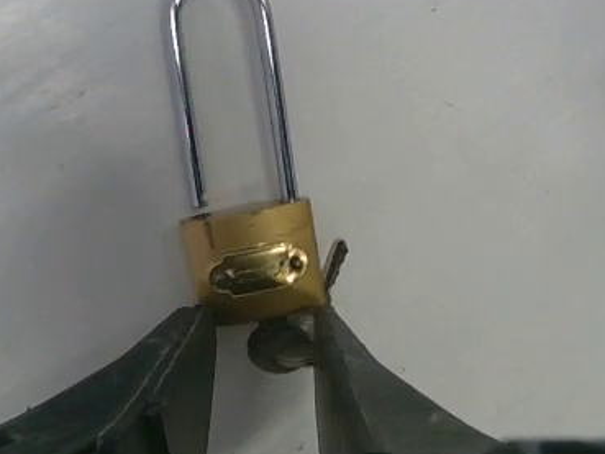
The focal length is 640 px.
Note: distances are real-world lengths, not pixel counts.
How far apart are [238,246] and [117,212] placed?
28 mm

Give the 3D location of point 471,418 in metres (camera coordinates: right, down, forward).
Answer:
(0.050, 0.057, 0.190)

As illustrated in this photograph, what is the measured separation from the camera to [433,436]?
77mm

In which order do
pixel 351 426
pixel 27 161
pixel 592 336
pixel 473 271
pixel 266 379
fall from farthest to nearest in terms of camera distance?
pixel 592 336 → pixel 473 271 → pixel 266 379 → pixel 27 161 → pixel 351 426

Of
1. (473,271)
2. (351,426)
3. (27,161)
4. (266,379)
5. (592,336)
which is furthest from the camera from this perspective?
(592,336)

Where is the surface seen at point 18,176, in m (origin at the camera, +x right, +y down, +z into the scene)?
(-0.061, -0.011, 0.135)

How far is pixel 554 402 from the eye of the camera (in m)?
0.202

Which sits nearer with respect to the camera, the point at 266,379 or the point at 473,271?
the point at 266,379

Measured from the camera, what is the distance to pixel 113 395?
3.53 inches

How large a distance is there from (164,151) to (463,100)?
82mm

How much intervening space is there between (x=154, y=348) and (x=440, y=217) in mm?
94

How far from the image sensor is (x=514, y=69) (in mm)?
181

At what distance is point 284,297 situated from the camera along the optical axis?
0.488ft

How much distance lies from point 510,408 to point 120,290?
12.3 centimetres

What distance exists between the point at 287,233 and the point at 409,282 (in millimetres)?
45

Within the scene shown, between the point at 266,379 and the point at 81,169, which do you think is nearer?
the point at 81,169

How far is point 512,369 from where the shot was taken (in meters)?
0.193

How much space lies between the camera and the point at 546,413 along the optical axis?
20.1 centimetres

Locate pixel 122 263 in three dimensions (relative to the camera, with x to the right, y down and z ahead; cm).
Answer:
(-4.1, 0.8, 14.5)

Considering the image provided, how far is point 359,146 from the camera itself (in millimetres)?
165

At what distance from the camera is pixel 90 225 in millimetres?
142

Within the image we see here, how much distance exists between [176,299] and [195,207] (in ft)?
0.073

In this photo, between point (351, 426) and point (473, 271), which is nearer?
point (351, 426)
